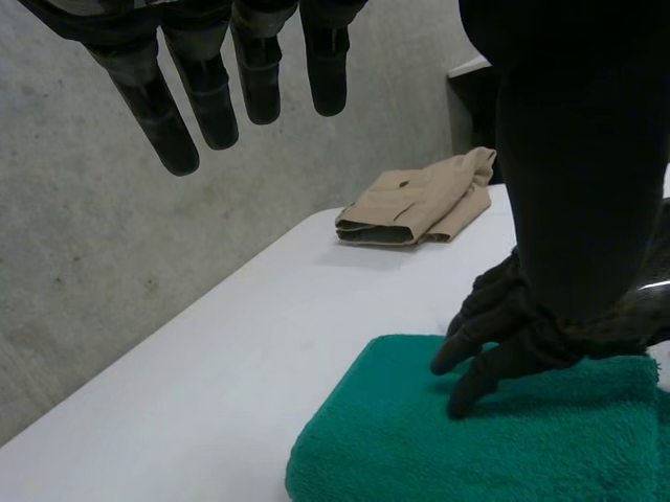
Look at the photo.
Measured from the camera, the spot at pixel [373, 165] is 122.0 centimetres away.
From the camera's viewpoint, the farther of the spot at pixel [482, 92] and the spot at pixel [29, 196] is the spot at pixel [482, 92].
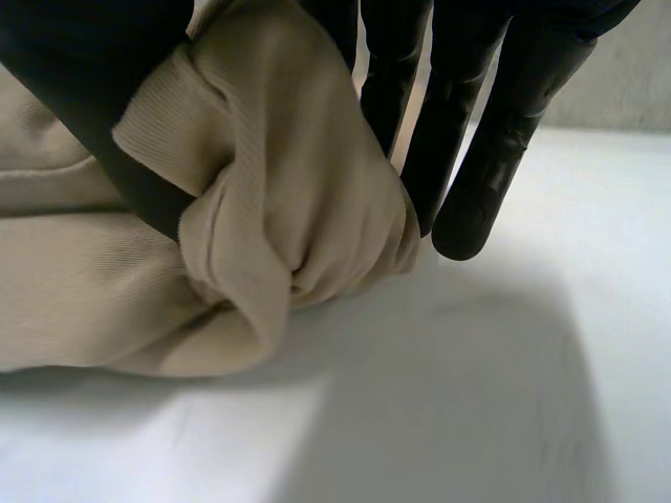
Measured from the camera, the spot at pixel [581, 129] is 54.7 centimetres away.
